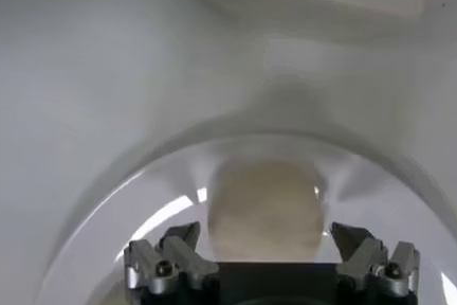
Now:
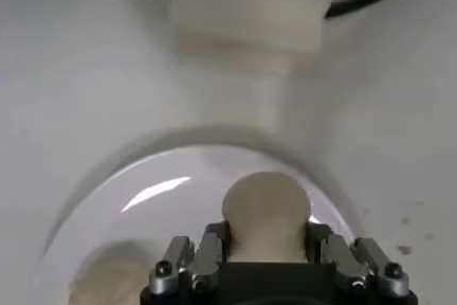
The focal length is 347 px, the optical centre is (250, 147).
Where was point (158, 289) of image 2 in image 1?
on the gripper
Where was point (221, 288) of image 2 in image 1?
on the gripper
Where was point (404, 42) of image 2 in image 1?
out of view
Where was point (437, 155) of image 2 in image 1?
out of view
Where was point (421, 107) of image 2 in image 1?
out of view
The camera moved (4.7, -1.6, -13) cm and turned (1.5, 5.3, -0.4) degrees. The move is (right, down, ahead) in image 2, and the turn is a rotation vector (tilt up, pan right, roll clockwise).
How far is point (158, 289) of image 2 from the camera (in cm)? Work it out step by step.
Match in image 1: it moves with the camera, so can't triangulate
Depth: about 14.1 cm
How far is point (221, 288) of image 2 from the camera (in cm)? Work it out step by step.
Match in image 1: it moves with the camera, so can't triangulate
Depth: about 14.8 cm
